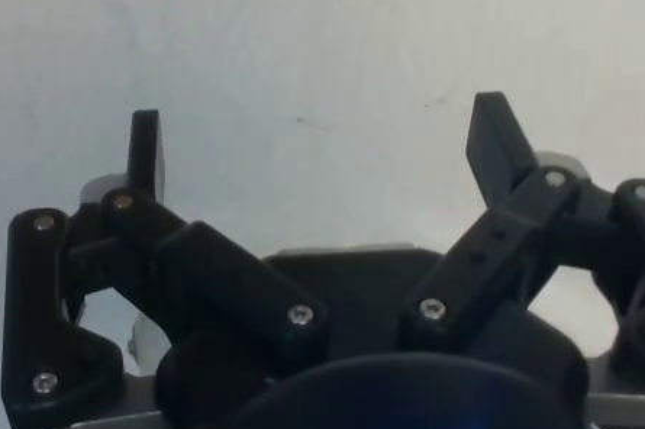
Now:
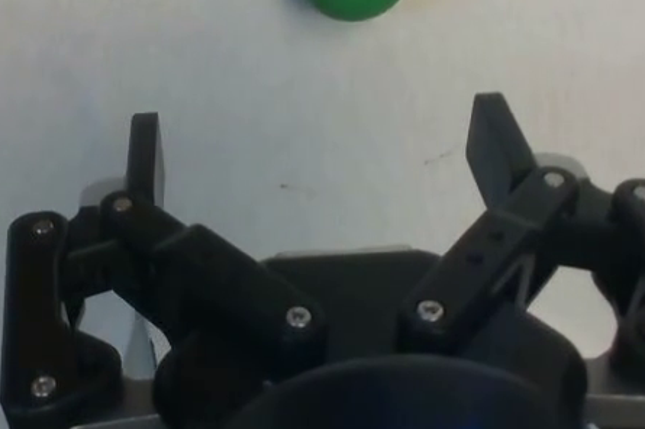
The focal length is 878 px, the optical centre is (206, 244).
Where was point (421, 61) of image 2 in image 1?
[426, 12]
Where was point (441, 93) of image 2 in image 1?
[442, 42]
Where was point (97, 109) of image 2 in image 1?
[143, 38]
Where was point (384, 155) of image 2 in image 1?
[389, 95]
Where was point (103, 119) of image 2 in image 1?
[147, 48]
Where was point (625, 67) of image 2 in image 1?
[603, 28]
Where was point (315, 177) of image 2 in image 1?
[327, 112]
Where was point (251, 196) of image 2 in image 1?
[271, 125]
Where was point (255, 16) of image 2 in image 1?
out of view
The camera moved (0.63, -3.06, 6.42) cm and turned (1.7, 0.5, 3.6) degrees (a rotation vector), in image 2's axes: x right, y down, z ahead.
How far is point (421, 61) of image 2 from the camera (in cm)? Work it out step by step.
Match in image 1: (426, 12)
Lens distortion: small
With the camera's turn undone = (426, 12) rotated by (-1.7, -0.5, -3.6) degrees = (402, 27)
Disparity in y = 27 - 61 = -34 px
Pixels from centre = 27 - 244 = -217 px
Depth = (focal length * move down - pixels from centre * move ahead) / disparity = (878 * (-3.06) - (-217) * 6.42) / (-34) = (-2686.68 - (-1393.14)) / (-34) = -1293.54 / (-34) = 38.0 cm
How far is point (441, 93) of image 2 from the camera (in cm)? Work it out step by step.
Match in image 1: (442, 42)
Lens distortion: small
With the camera's turn undone = (442, 42) rotated by (-1.7, -0.5, -3.6) degrees = (420, 56)
Disparity in y = 56 - 93 = -37 px
Pixels from centre = 56 - 244 = -188 px
Depth = (focal length * move down - pixels from centre * move ahead) / disparity = (878 * (-3.06) - (-188) * 6.42) / (-37) = (-2686.68 - (-1206.96)) / (-37) = -1479.72 / (-37) = 40.0 cm
